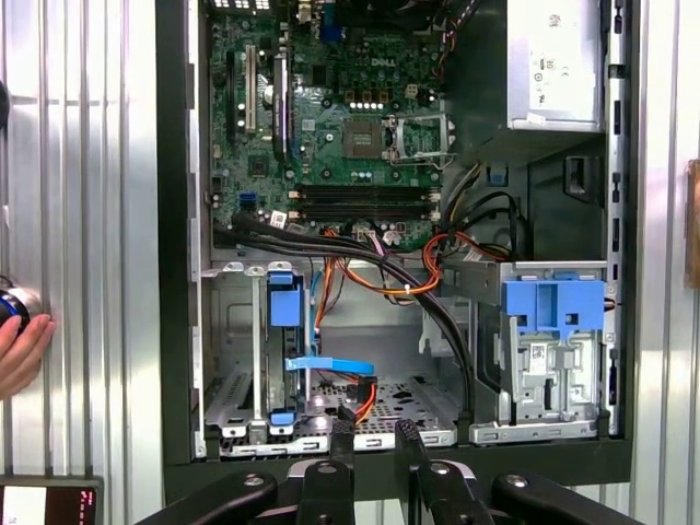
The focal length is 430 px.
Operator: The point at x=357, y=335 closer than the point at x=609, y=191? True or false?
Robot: False.
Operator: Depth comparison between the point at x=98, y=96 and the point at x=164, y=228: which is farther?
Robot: The point at x=98, y=96.
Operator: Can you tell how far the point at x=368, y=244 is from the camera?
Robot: 17 in.
